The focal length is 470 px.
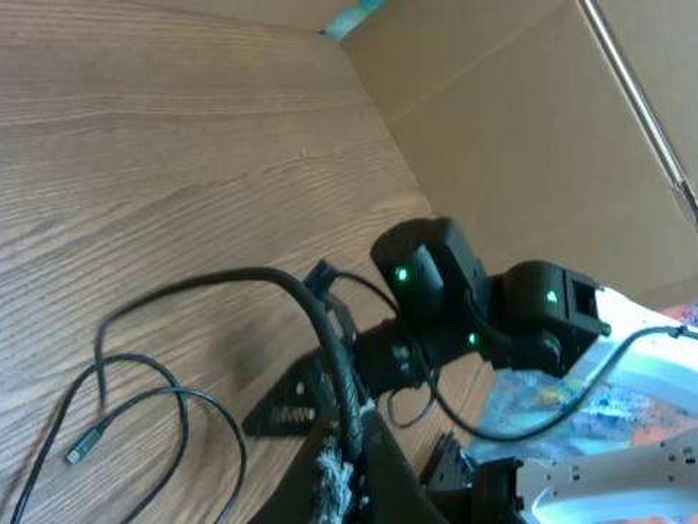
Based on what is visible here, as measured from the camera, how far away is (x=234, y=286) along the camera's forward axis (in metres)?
0.554

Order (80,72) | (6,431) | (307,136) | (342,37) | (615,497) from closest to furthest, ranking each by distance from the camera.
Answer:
(6,431)
(615,497)
(80,72)
(307,136)
(342,37)

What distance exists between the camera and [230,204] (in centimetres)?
59.8

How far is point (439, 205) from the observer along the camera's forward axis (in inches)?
41.58

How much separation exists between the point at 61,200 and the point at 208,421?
24.9 centimetres

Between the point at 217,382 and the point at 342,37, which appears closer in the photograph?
the point at 217,382

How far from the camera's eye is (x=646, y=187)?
0.847 meters

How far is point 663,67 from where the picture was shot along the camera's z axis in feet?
2.578

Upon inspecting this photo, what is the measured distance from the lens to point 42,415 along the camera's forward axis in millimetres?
361

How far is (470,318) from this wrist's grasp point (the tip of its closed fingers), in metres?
0.287

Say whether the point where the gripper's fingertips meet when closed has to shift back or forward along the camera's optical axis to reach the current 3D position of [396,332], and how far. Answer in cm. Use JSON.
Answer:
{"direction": "forward", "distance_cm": 30.1}

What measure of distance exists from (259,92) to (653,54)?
666 mm

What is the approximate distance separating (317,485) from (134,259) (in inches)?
18.07

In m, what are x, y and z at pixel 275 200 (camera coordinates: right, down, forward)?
(-0.103, -0.087, 0.669)

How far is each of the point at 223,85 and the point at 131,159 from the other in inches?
8.87

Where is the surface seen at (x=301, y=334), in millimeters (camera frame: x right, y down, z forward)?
(-60, 91, 603)

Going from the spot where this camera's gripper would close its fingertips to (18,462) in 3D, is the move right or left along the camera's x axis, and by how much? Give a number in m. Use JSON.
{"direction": "left", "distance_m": 0.237}

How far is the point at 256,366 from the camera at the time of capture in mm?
532

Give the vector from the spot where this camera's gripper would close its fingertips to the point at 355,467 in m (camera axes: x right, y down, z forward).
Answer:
(0.000, -0.001, -0.019)

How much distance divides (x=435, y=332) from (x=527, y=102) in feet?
2.284

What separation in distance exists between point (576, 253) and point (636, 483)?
23.18 inches

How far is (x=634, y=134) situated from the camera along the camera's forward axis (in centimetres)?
83.4

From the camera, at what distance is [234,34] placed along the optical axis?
0.753 meters

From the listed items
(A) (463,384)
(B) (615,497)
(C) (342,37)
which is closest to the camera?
(B) (615,497)

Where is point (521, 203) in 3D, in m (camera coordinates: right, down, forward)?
(0.356, -0.121, 0.967)

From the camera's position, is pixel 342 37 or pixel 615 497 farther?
pixel 342 37
